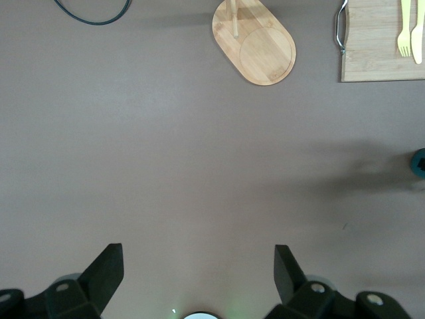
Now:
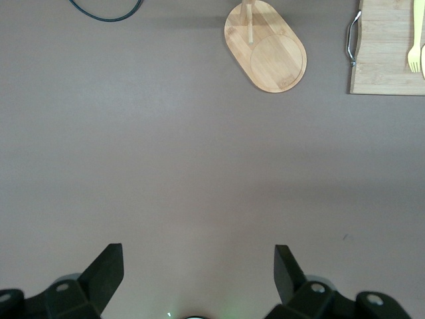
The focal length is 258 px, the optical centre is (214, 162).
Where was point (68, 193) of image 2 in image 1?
[68, 195]
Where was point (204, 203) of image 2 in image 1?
[202, 198]
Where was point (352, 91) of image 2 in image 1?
[343, 79]
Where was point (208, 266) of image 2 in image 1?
[209, 262]
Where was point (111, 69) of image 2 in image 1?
[104, 71]
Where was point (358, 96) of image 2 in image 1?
[350, 83]
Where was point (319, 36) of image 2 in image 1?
[307, 26]
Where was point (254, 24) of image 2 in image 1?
[240, 18]
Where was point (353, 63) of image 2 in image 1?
[343, 51]
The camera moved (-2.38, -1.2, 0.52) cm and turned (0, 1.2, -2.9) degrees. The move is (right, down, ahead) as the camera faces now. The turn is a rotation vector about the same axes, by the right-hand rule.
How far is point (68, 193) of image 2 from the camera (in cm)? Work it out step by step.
Match in image 1: (68, 195)
Lens distortion: small
With the camera's turn undone = (68, 195) rotated by (0, -1.2, 2.9) degrees = (59, 188)
Disparity in x = 59 − 68 = -9 px, too small to triangulate
Depth by eye ≈ 66.4 cm
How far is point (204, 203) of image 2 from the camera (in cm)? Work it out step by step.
Match in image 1: (202, 198)
Lens distortion: small
With the camera's turn undone = (202, 198) rotated by (0, -1.2, 2.9) degrees = (195, 197)
Disparity in x = 195 − 204 = -9 px, too small to triangulate
Depth by eye ≈ 65.6 cm
